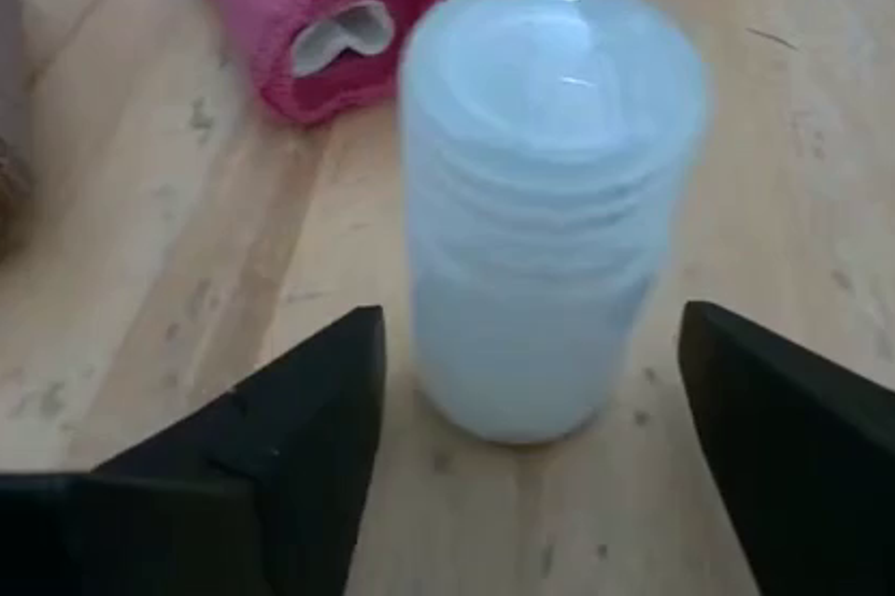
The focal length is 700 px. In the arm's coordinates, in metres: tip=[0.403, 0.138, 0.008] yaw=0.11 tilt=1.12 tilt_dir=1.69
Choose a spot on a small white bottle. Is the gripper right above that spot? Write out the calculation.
Small white bottle: at (547, 196)
Spot straight below the gripper: (530, 333)
Offset right in the picture ≈ -0.002 m
Offset up in the picture ≈ -0.014 m (measured parallel to the ground, though from here the point appears above the landing spot)
Picture right, in the arm's axes = (cos(yaw), sin(yaw)) = (cos(0.11), sin(0.11)) = (0.994, 0.110)
Picture up, in the arm's axes = (-sin(yaw), cos(yaw)) = (-0.110, 0.994)
Move = offset right × picture right + offset up × picture up = -0.002 × (0.994, 0.110) + (-0.014) × (-0.110, 0.994) = (0.000, -0.014) m
Target = tip + move = (0.403, 0.138) + (0.000, -0.014) = (0.403, 0.124) m
Distance to move = √(0.000² + (-0.014)²) = 0.014 m
Lined up (within 0.02 m)? 0.014 < 0.02, so yes
